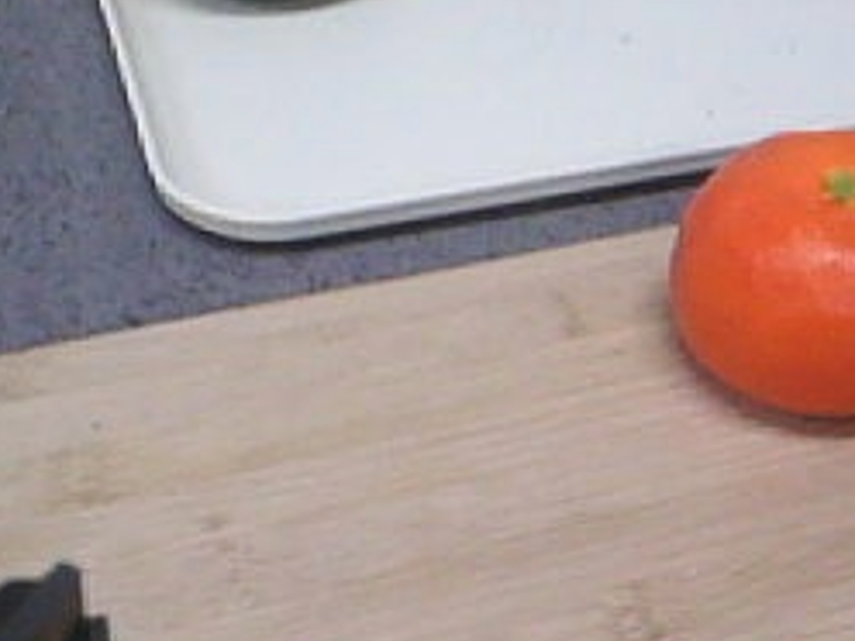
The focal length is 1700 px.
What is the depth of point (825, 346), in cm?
36.7
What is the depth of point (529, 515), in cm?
36.7
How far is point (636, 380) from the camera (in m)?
0.403
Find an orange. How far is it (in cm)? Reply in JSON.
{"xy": [825, 263], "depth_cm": 36.7}
